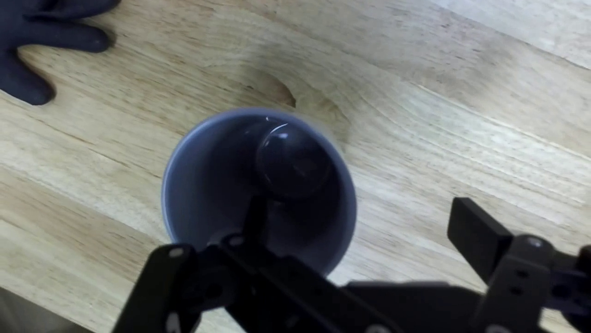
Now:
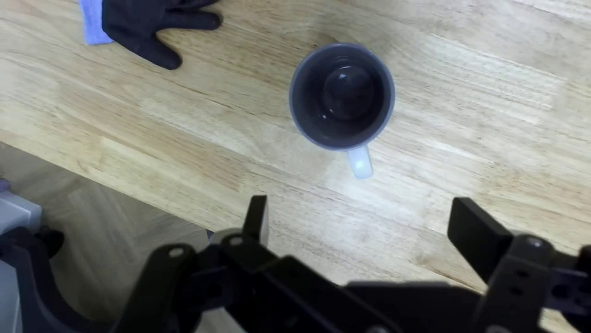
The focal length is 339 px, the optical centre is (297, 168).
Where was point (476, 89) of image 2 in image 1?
[478, 170]
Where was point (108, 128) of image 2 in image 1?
out of view
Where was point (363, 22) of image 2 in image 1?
[320, 60]
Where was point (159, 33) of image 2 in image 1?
[21, 50]
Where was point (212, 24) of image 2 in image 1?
[95, 45]
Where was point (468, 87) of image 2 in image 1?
[468, 165]
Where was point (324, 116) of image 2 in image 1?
[256, 192]
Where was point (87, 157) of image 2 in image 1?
out of view
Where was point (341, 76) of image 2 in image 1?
[282, 135]
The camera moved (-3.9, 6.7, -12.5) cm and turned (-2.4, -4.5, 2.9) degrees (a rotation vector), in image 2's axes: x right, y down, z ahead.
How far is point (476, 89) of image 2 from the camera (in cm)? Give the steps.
In image 1: (478, 170)
Lens distortion: small
Corrected for the turn = (478, 170) rotated by (2.4, 4.5, -2.9) degrees = (514, 145)
Shift in y = 145 - 89 = 56 px
Pixels from centre = 145 - 168 = -23 px
Depth = (focal length * move down - pixels from centre * move ahead) / shift = (339 * 6.7 - (-23) * (-12.5)) / 56 = (2271.3 - 287.5) / 56 = 1983.8 / 56 = 35.4 cm
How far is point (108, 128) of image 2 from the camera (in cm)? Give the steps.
In image 1: out of view, so can't triangulate
Estimated depth: about 46.5 cm
